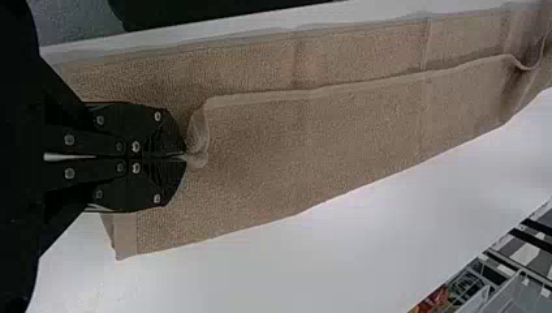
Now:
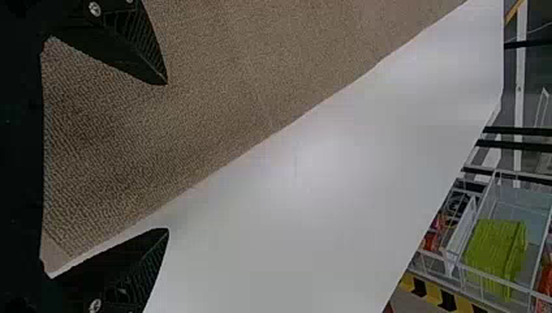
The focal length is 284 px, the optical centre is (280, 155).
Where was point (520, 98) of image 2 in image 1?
out of view
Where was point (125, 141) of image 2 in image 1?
hidden
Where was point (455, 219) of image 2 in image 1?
[460, 300]
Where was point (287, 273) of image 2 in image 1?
[252, 299]
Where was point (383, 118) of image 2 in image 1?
[401, 186]
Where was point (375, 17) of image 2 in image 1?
[424, 91]
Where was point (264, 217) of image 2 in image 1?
[248, 243]
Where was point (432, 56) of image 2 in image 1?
[477, 141]
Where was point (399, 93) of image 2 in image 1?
[426, 167]
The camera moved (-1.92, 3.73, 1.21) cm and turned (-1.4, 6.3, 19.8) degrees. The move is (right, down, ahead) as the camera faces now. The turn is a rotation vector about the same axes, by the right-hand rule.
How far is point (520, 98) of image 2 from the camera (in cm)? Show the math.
Match in image 1: out of view, so can't triangulate
Estimated depth ≈ 490.7 cm
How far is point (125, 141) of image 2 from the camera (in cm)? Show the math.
Match in image 1: hidden, so can't triangulate
Estimated depth ≈ 20.2 cm
